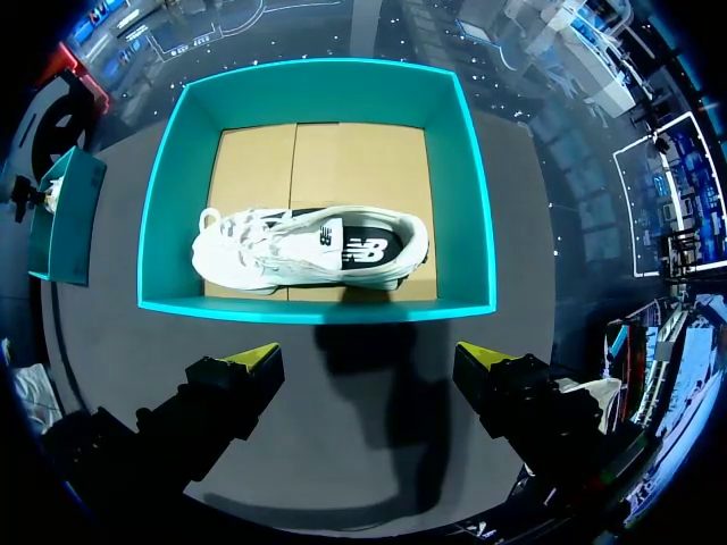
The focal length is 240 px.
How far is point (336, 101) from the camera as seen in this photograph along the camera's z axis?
0.29 m

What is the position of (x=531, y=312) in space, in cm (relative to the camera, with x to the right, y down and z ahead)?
(29.6, 9.3, 36.0)

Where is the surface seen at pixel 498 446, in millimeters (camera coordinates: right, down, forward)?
(263, 376, 327)

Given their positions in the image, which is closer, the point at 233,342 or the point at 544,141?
the point at 233,342

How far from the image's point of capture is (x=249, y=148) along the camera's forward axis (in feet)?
1.07

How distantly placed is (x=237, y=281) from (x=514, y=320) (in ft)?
1.39

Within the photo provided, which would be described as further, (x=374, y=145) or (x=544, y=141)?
(x=544, y=141)

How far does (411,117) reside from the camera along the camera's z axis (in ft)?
1.08

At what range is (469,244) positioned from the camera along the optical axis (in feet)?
0.81

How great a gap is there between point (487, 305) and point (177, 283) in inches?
14.25

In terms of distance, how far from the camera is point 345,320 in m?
0.19

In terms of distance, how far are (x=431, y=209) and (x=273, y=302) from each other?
257 millimetres

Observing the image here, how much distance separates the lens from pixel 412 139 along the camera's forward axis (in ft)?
1.17

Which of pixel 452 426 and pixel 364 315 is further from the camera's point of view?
pixel 452 426

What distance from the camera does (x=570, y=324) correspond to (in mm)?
1170

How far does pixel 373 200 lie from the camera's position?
1.116 ft

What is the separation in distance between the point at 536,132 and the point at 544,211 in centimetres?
123.4

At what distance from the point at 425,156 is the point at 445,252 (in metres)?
0.17

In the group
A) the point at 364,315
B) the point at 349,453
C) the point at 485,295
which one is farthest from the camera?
the point at 349,453

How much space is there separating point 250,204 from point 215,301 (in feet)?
0.49

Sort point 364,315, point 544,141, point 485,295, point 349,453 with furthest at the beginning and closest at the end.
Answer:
point 544,141 > point 349,453 > point 485,295 > point 364,315

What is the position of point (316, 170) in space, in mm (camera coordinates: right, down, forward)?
(-78, -136, 335)

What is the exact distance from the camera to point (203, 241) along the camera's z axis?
0.789 ft
